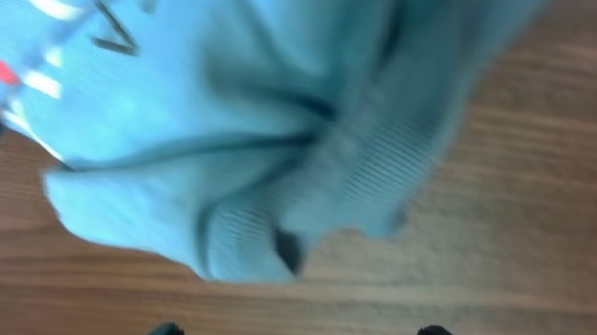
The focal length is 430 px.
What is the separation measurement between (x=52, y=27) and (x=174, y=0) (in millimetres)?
32

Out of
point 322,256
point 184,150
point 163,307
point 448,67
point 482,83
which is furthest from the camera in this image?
point 163,307

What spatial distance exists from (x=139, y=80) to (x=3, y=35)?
36mm

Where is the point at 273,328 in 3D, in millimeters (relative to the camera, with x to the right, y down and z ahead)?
(-12, 80, 211)

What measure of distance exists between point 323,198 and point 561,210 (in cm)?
9.7

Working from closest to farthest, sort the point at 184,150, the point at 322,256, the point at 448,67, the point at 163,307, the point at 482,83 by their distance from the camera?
the point at 448,67 < the point at 184,150 < the point at 482,83 < the point at 322,256 < the point at 163,307

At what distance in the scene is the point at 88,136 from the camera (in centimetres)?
12.7

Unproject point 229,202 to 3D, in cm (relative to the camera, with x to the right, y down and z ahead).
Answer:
(-1.9, 1.0, 11.9)

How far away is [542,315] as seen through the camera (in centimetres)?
17.1

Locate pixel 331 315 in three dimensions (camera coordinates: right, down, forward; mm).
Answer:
(16, 69, 198)

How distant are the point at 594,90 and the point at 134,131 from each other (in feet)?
0.462

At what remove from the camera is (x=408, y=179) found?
0.107m

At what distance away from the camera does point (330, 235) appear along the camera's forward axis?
0.182m

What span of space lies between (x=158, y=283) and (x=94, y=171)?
0.105m

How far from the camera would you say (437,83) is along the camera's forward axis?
0.101 meters

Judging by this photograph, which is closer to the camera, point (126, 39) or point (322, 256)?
point (126, 39)

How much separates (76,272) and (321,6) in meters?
0.204

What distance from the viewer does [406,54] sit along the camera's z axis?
10.1cm

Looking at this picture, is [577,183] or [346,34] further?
[577,183]

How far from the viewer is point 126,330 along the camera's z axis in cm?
24.0

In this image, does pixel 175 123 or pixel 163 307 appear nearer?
pixel 175 123

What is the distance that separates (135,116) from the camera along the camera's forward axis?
0.391 ft

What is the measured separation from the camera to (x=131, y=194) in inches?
4.97
